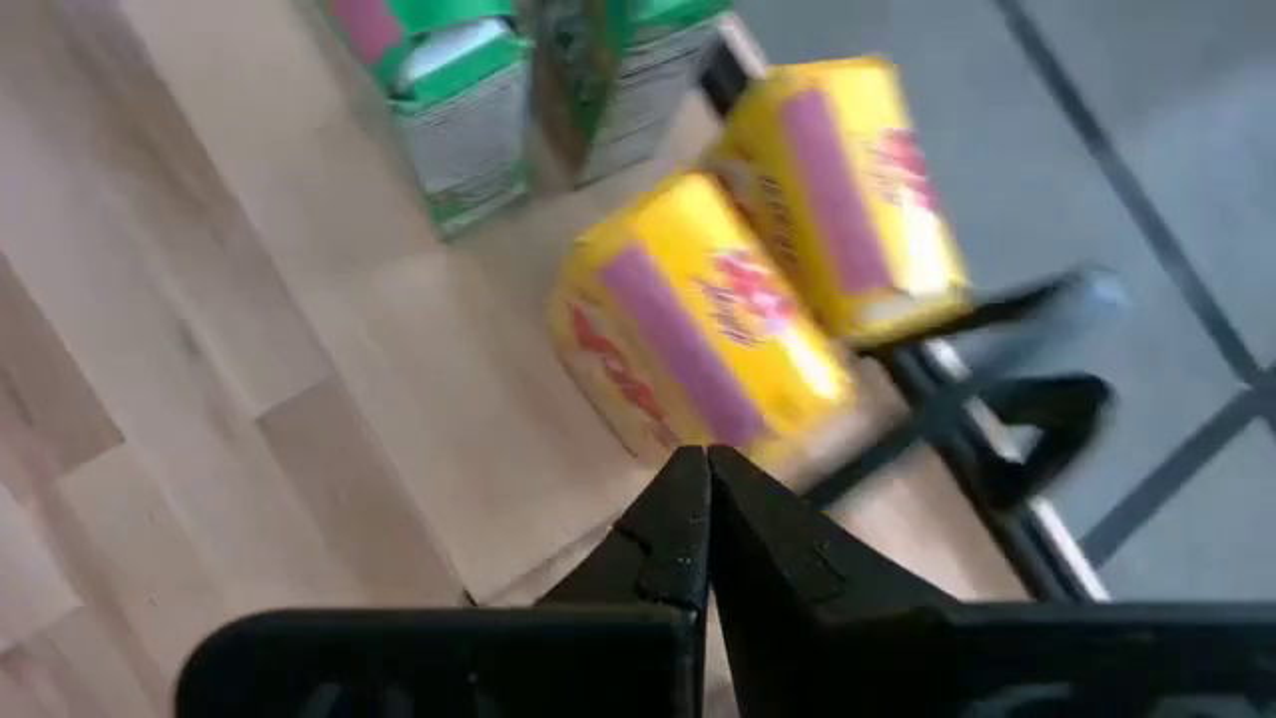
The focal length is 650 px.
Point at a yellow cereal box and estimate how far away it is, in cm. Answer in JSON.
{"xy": [698, 356], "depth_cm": 15.2}
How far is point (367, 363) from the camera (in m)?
0.256
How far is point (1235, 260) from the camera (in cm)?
160.3
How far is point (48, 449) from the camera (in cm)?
26.6
